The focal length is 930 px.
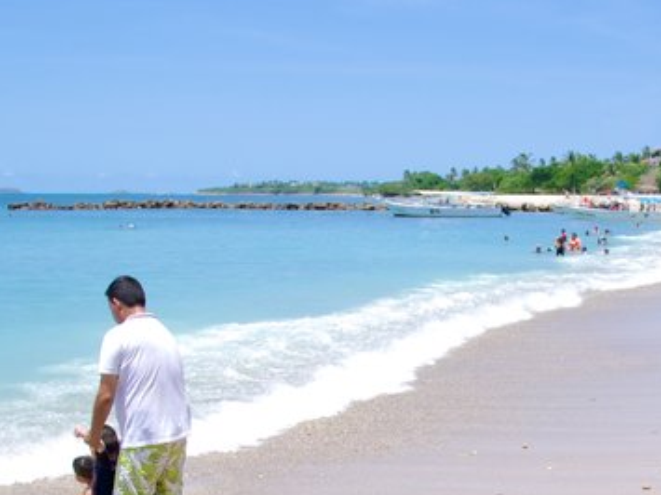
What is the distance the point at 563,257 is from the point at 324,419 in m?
26.2

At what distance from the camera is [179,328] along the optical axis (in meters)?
16.5

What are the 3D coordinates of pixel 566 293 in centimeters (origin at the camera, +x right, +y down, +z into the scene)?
(531, 104, 2028)

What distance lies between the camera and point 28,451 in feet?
27.1

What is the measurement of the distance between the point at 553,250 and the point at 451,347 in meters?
25.6

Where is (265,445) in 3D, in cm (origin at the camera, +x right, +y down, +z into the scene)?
(-49, 165, 800)

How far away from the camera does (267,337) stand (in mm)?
14710

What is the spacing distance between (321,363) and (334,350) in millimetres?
1052

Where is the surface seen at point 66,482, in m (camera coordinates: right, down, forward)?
(-1.82, 1.71, 7.30)

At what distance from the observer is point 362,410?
907cm

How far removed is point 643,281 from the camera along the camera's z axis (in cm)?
2234

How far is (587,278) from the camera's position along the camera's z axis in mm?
24635

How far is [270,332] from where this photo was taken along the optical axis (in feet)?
50.5

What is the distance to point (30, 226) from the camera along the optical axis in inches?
2939

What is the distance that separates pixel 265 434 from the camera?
8412mm

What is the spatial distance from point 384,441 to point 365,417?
3.24 ft
